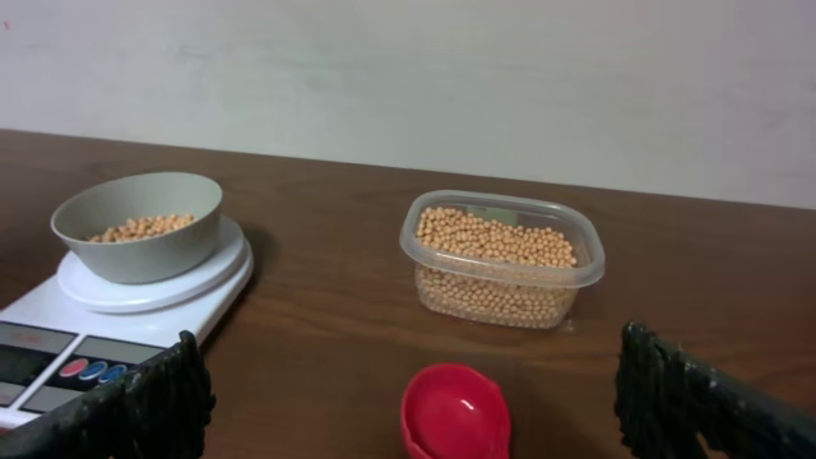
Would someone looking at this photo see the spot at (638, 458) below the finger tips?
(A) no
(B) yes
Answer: B
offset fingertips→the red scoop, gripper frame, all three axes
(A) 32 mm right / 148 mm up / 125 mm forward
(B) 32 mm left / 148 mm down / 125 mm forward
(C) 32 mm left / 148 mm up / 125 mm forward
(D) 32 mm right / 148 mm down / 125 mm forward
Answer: D
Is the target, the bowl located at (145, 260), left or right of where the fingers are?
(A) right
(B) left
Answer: B
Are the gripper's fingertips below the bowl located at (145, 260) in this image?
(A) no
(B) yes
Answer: B
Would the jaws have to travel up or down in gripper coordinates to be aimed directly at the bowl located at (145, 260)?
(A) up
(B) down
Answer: B
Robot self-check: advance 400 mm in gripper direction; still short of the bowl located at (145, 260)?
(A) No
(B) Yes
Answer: A
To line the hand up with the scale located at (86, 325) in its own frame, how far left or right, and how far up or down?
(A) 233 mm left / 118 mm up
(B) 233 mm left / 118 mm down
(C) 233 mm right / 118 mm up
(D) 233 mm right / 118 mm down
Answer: B
